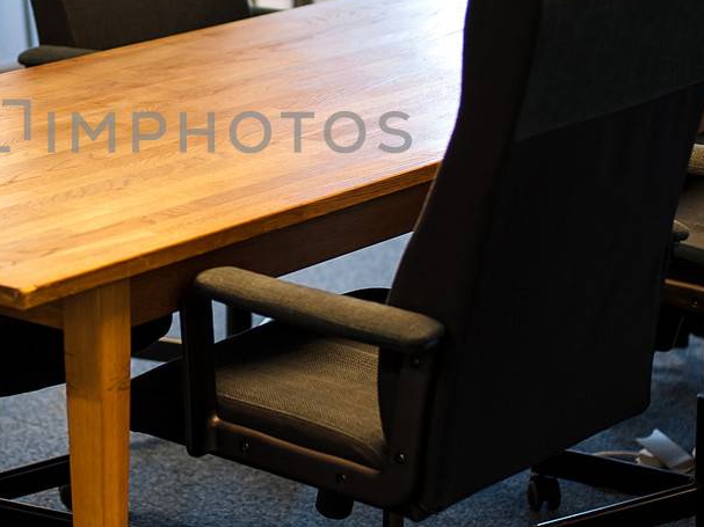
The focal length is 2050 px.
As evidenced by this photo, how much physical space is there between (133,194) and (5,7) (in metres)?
3.80

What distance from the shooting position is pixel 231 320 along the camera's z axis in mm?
3757

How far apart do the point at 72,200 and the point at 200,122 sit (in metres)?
0.46

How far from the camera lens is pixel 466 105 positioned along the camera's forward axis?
2.23 metres

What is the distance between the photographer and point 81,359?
2.42 meters

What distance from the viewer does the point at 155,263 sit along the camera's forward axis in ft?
7.93

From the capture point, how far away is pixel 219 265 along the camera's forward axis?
260 centimetres

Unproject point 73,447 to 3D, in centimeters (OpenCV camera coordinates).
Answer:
(-34, 22, 248)

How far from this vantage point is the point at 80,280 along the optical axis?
232 cm

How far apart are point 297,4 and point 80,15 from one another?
1.60 meters

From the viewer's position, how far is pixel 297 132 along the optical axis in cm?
297

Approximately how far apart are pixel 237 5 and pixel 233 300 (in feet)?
6.14

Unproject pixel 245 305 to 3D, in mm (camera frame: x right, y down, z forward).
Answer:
(-126, 49, 2423)

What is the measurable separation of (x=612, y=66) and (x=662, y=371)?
1.96 meters

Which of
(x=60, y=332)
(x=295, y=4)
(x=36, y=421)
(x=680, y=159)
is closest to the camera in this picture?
(x=680, y=159)

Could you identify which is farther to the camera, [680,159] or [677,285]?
[677,285]

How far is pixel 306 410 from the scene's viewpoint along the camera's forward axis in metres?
2.50

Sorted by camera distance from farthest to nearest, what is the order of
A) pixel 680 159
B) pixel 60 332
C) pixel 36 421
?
pixel 36 421, pixel 60 332, pixel 680 159

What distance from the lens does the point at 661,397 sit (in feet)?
13.2

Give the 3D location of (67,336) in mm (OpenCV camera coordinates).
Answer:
(-337, 88, 2429)

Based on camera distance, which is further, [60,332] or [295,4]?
[295,4]

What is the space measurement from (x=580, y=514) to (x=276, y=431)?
89 centimetres
